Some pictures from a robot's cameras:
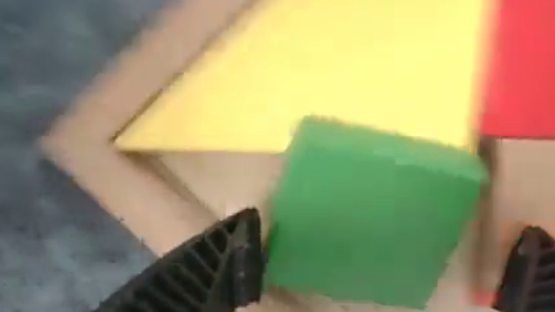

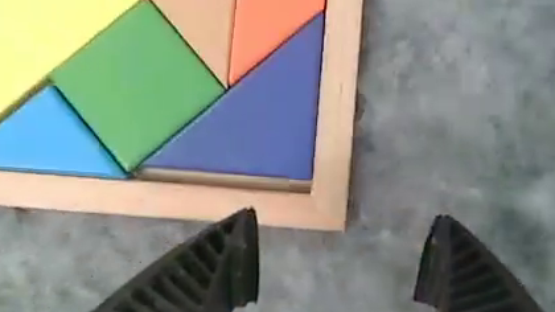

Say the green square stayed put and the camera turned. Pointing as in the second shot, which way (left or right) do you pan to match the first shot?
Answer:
Left.
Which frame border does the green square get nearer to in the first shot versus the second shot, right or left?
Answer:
Right.
